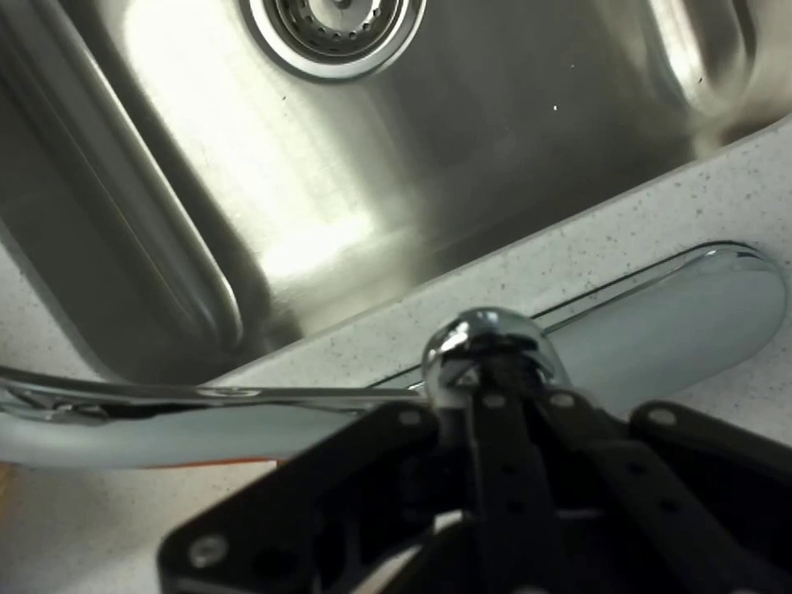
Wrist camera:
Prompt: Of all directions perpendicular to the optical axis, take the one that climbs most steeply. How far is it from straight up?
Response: 72 degrees

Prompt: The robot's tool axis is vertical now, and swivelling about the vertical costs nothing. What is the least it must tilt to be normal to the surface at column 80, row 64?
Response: 35 degrees

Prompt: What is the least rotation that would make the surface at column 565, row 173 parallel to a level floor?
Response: 21 degrees

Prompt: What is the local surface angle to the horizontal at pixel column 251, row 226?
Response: 10 degrees

